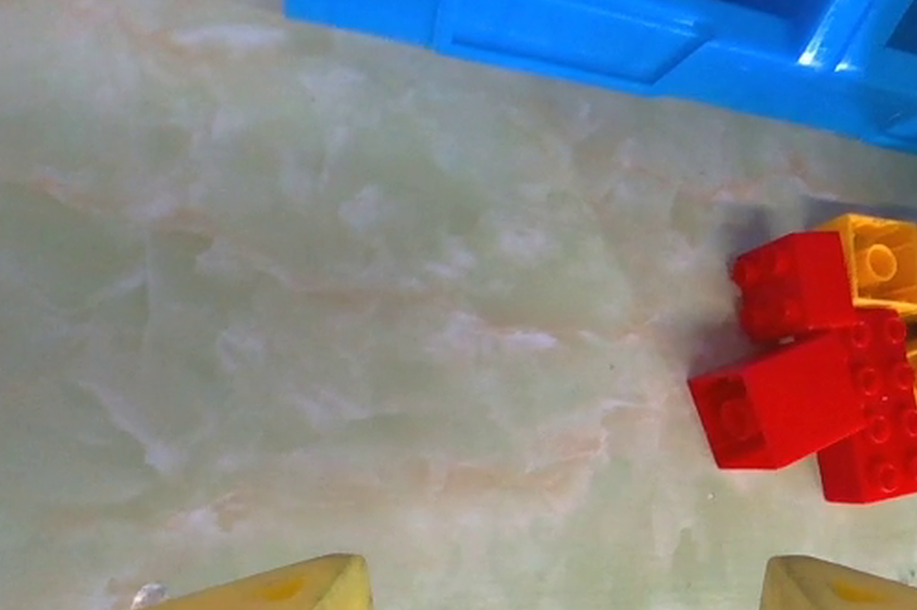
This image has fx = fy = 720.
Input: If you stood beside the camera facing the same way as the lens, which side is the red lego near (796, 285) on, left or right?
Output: Right.
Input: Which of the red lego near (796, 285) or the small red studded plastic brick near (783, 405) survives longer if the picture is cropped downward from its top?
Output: The small red studded plastic brick.
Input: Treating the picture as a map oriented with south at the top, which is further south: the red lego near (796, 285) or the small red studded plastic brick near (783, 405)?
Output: The red lego.
